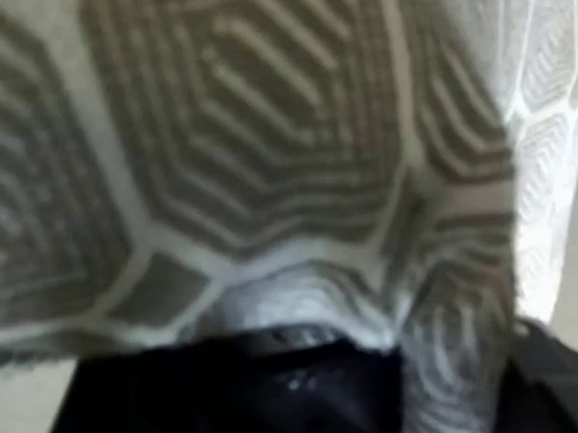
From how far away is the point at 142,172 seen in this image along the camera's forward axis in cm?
8.0

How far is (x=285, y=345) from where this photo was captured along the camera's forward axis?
4.61 inches

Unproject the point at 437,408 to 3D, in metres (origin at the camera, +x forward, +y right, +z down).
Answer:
(0.097, 0.020, 0.027)

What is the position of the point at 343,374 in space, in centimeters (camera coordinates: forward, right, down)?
(11.9, 0.9, 2.7)

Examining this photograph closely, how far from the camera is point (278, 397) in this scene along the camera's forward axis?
0.105 m

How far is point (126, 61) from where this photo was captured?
0.245 feet

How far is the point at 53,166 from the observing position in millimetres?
76

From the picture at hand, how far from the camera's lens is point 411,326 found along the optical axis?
0.099m

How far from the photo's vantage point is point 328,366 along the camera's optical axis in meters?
0.117

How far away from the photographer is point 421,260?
3.75 inches

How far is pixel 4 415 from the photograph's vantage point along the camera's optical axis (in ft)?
1.942
